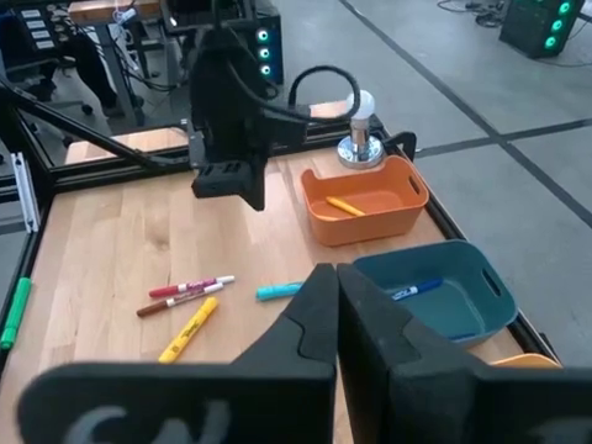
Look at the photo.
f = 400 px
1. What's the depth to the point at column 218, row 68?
326mm
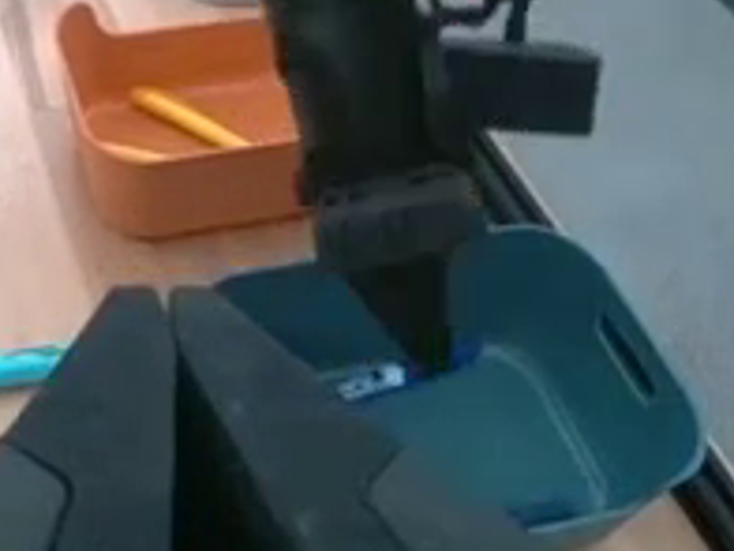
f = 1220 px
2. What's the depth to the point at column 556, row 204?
1927mm
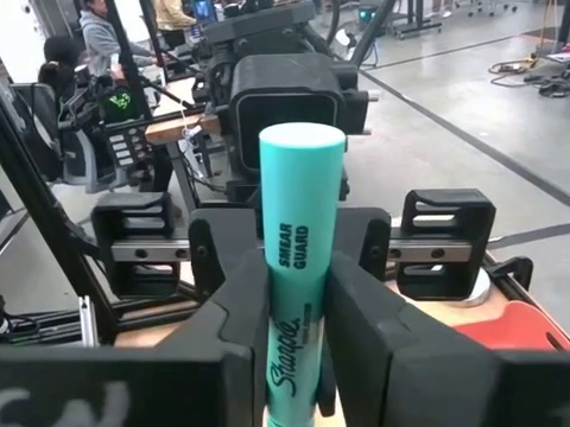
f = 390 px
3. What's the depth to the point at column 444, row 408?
49mm
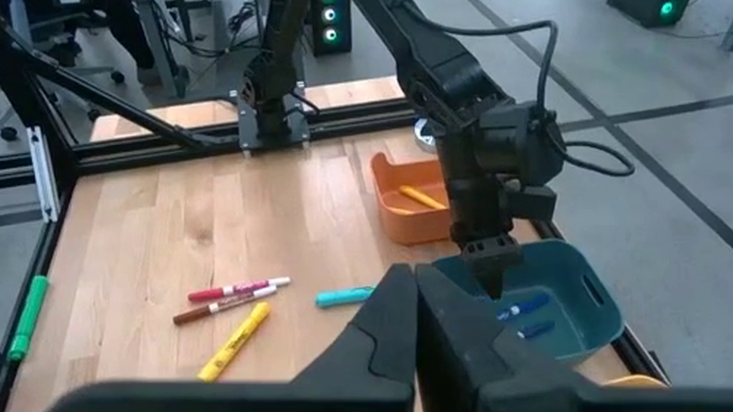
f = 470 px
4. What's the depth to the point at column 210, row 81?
2299mm
